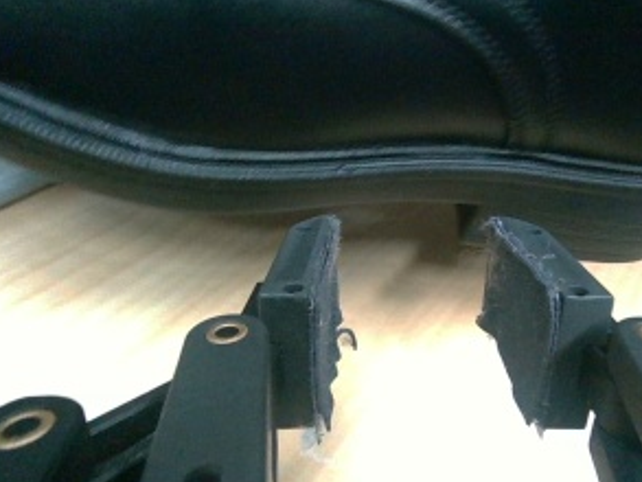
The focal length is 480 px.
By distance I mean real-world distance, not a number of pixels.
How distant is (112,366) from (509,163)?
0.461 feet

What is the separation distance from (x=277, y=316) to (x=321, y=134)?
0.073 metres

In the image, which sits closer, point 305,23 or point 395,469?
point 305,23

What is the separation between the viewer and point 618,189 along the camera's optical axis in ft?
0.452

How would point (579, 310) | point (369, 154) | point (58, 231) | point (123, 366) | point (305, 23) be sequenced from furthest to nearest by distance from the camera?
point (58, 231) > point (123, 366) > point (369, 154) > point (305, 23) > point (579, 310)

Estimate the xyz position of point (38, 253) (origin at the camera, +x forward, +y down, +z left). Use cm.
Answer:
(18.4, 0.4, 10.2)

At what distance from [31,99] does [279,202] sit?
68 millimetres

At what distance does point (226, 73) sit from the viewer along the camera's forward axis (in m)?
0.123

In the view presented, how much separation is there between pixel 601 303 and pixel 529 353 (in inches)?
0.64

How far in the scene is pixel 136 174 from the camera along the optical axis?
0.134 m

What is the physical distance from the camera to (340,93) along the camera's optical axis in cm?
12.5

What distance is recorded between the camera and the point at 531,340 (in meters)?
0.079

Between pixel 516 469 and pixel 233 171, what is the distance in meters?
0.132

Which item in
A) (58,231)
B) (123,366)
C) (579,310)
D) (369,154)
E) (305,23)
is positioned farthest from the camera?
(58,231)

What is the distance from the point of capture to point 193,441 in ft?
0.169

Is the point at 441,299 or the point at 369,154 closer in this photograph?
the point at 369,154

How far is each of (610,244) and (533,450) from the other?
0.076 meters

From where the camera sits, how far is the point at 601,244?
154 mm

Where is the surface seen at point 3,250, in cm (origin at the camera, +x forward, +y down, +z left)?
(18.3, 0.4, 11.4)

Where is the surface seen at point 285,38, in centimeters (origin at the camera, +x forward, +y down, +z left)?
(11.7, -4.9, 0.8)

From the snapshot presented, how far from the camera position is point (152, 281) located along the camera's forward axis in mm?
181

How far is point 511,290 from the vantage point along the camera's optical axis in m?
0.088

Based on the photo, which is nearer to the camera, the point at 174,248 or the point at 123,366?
the point at 123,366
